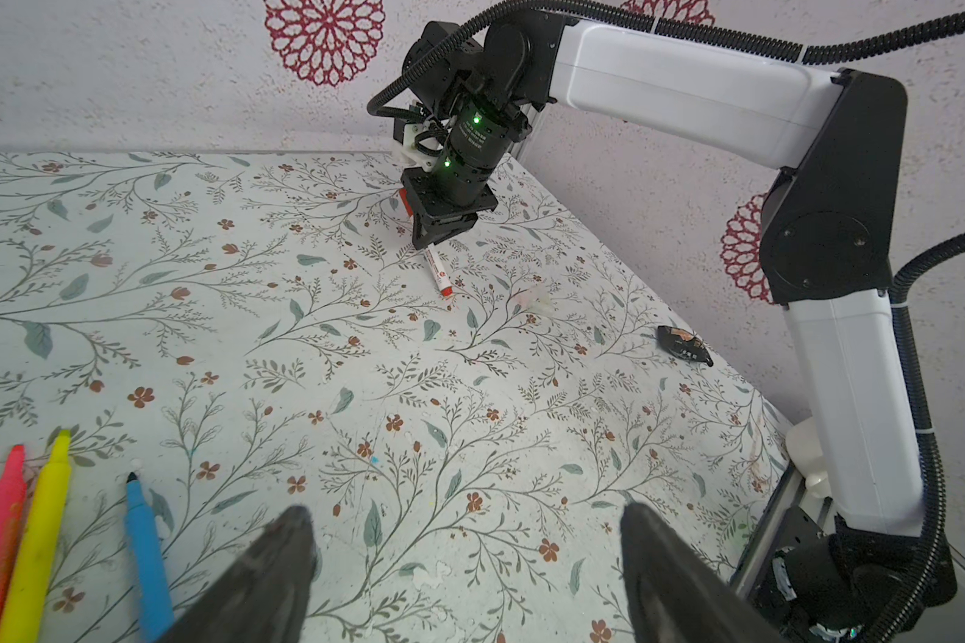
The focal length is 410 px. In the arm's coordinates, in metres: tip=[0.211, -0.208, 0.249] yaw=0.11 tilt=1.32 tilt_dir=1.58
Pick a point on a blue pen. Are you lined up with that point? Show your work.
Blue pen: at (158, 581)
Going straight down, the gripper lands: below the picture
Offset right in the picture ≈ -0.105 m
Offset up in the picture ≈ 0.040 m
Picture right, in the arm's axes = (cos(yaw), sin(yaw)) = (cos(0.11), sin(0.11)) = (0.994, 0.110)
Picture up, in the arm's axes = (-sin(yaw), cos(yaw)) = (-0.110, 0.994)
Move = offset right * picture right + offset up * picture up = -0.105 * (0.994, 0.110) + 0.040 * (-0.110, 0.994) = (-0.109, 0.028) m
Target = tip + move = (0.211, -0.208) + (-0.109, 0.028) = (0.102, -0.180) m
Distance to move = sqrt((-0.109)^2 + 0.028^2) = 0.113 m
Lined up (within 0.02 m)? 0.113 >= 0.02, so no
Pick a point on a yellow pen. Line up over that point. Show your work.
Yellow pen: at (20, 622)
Going straight down, the gripper lands: below the picture
Offset right in the picture ≈ -0.158 m
Offset up in the picture ≈ 0.016 m
Picture right, in the arm's axes = (cos(yaw), sin(yaw)) = (cos(0.11), sin(0.11)) = (0.994, 0.110)
Picture up, in the arm's axes = (-sin(yaw), cos(yaw)) = (-0.110, 0.994)
Move = offset right * picture right + offset up * picture up = -0.158 * (0.994, 0.110) + 0.016 * (-0.110, 0.994) = (-0.159, -0.001) m
Target = tip + move = (0.211, -0.208) + (-0.159, -0.001) = (0.052, -0.209) m
Distance to move = sqrt((-0.159)^2 + (-0.001)^2) = 0.159 m
Lined up before the move (within 0.02 m)? 0.159 >= 0.02, so no
